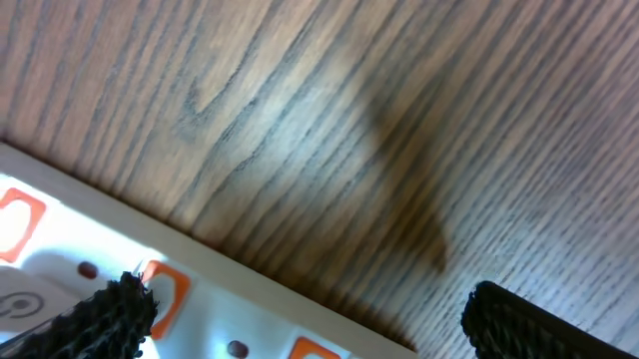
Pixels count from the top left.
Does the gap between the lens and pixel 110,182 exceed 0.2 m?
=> No
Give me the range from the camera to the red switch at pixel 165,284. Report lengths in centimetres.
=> 10.4 cm
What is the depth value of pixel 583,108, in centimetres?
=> 9.8 cm
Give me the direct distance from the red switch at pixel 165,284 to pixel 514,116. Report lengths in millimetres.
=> 123 mm
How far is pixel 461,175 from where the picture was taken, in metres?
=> 0.106 m
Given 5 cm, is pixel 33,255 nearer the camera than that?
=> No
